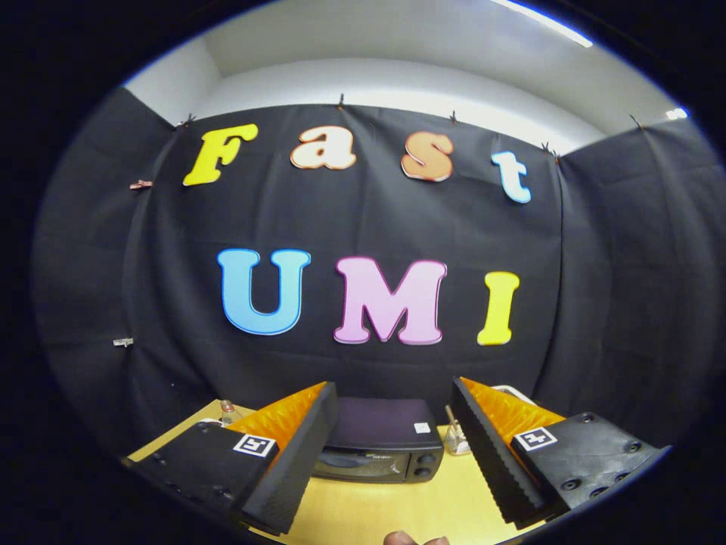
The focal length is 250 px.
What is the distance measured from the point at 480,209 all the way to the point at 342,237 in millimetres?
571

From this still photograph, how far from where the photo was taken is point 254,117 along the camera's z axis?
89.4 cm

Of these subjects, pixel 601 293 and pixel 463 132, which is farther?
pixel 463 132

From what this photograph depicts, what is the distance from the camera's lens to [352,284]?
0.804 m

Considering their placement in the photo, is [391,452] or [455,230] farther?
[455,230]

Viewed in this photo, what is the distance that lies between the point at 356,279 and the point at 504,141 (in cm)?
117.5

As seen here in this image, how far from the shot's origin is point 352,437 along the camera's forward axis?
1.243 ft

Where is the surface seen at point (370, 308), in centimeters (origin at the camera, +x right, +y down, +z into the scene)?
(2.4, 13.3, 79.4)

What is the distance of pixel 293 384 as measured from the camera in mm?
754

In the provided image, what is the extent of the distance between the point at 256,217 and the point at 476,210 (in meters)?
0.847

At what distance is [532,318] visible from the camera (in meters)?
0.822

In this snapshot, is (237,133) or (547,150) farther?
(547,150)

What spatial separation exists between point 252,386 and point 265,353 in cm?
16.9

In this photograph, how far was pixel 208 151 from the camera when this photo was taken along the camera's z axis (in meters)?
0.851

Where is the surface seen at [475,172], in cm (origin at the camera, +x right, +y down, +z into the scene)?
(48.1, -52.1, 93.7)

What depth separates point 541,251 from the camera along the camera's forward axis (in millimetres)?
874

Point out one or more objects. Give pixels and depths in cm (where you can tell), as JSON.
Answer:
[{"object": "booth wall", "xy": [372, 220], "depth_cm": 85.2}, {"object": "toaster oven", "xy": [381, 447], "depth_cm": 34.5}, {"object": "small clear container", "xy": [457, 438]}, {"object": "table", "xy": [388, 508]}]

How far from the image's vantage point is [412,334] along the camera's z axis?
78.7 cm
